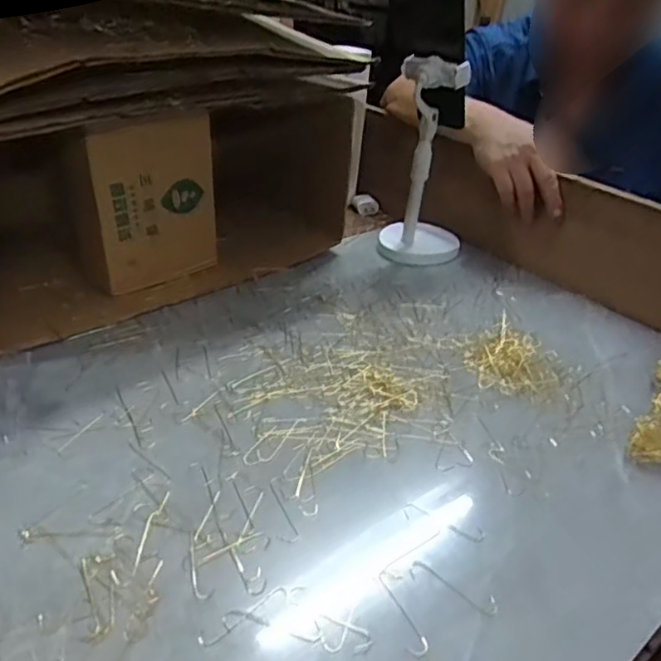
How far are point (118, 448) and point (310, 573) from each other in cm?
20.0

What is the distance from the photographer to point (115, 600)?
40.1cm

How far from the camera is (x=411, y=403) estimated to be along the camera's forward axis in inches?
23.71

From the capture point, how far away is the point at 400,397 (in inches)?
23.99

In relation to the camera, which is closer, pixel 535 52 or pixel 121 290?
pixel 121 290

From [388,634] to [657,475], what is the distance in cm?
30.4

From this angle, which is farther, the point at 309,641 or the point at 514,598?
the point at 514,598

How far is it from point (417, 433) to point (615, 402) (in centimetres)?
23.1

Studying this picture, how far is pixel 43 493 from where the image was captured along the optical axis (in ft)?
1.546

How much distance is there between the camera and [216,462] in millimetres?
515

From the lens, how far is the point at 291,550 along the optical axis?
446mm

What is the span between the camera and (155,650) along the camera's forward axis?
375 mm

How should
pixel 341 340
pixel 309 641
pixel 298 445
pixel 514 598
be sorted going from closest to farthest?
pixel 309 641 → pixel 514 598 → pixel 298 445 → pixel 341 340

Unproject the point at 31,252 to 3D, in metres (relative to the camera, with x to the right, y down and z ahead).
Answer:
(-0.400, -0.105, 0.828)

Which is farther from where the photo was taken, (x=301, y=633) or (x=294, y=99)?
(x=294, y=99)

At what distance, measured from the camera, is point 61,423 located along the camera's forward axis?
53.8cm

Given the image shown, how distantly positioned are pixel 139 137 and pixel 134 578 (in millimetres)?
454

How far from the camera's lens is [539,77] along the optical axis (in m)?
1.179

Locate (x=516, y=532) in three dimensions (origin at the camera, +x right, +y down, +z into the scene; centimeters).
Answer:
(14.3, 15.6, 47.8)

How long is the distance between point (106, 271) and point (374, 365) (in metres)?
0.330

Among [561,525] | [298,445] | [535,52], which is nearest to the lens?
[561,525]

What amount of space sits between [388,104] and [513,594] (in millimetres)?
879

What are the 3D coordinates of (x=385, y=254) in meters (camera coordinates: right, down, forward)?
(0.080, -0.111, 0.901)
